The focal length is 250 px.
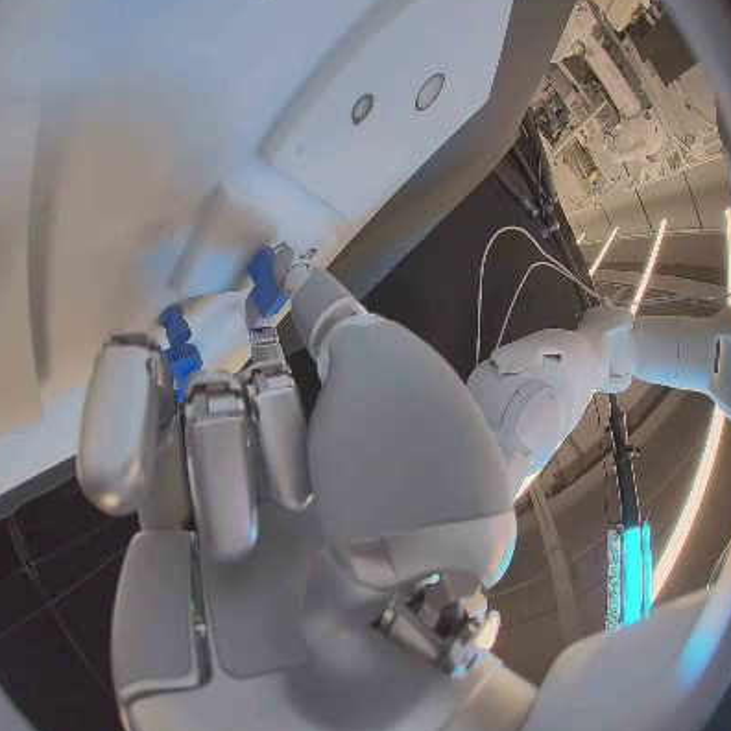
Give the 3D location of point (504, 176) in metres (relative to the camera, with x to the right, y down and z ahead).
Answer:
(0.380, -0.383, 0.535)

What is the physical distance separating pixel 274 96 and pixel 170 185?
0.042 metres

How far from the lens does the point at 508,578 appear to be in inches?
82.19

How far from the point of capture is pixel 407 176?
186 millimetres

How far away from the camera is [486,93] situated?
0.149 m

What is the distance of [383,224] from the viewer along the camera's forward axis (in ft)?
0.862

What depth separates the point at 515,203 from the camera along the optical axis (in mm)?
565

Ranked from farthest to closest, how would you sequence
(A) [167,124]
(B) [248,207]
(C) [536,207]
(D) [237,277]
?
(C) [536,207]
(D) [237,277]
(B) [248,207]
(A) [167,124]

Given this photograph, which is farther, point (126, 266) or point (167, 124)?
point (126, 266)

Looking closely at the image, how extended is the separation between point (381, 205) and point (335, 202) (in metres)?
0.089

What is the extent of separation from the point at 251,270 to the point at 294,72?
0.279 feet

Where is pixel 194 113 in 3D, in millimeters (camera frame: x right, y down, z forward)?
(-46, -56, 44)

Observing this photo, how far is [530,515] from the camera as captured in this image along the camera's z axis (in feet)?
7.913

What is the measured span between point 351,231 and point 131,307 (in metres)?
0.176

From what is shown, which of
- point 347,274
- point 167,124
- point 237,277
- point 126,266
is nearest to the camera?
point 167,124

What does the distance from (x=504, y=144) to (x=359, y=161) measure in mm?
451

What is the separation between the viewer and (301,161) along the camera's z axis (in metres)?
0.090

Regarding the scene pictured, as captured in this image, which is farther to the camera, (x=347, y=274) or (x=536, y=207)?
(x=536, y=207)

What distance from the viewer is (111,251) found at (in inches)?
2.06

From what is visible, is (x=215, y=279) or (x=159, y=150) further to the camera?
(x=215, y=279)

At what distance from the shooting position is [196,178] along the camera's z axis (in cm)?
6.2

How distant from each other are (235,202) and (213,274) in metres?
0.036

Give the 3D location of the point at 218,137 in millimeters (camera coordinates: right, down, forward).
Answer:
(-45, -58, 57)
